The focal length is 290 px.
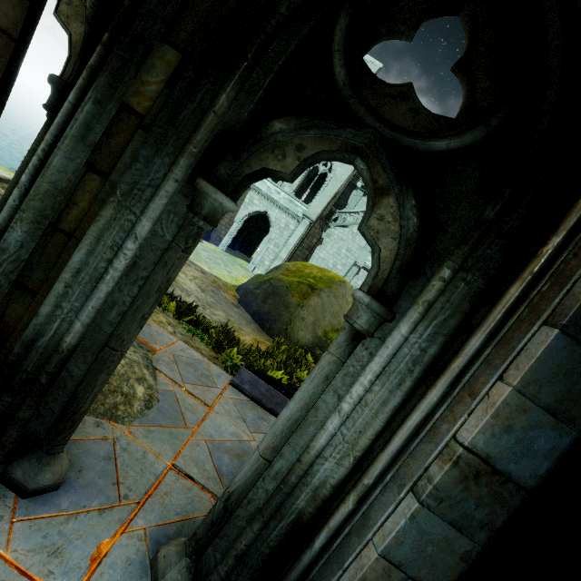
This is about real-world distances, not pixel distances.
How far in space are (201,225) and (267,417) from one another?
3537mm

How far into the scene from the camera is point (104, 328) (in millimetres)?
1792

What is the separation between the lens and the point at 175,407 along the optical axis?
3359 millimetres

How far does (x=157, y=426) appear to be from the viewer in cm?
296

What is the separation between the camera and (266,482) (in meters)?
1.78

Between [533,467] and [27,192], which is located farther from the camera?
[27,192]

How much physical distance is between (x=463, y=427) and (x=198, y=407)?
311 cm

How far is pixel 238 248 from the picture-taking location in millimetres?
34781

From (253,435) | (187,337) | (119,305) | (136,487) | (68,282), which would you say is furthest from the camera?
(187,337)

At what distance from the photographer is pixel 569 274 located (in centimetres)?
128

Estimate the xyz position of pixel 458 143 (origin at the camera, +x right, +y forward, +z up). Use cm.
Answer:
(90, 156, 79)

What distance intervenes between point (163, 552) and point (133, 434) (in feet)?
3.56

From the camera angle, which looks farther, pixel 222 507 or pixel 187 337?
pixel 187 337

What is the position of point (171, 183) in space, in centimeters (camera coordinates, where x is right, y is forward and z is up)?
(-65, 159, 58)

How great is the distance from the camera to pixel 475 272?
1490 mm

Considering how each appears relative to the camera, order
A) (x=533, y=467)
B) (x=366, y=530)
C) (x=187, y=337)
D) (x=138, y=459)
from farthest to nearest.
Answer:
(x=187, y=337) > (x=138, y=459) > (x=366, y=530) > (x=533, y=467)

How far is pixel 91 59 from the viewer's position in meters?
1.57

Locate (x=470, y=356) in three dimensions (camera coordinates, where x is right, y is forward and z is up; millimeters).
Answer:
(850, 1370, -310)

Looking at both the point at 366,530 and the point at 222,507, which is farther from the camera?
the point at 222,507

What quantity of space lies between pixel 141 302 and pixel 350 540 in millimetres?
1705

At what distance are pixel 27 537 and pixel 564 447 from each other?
2.79 m

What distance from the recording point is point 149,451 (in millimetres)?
2631

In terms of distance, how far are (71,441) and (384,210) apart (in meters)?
2.86
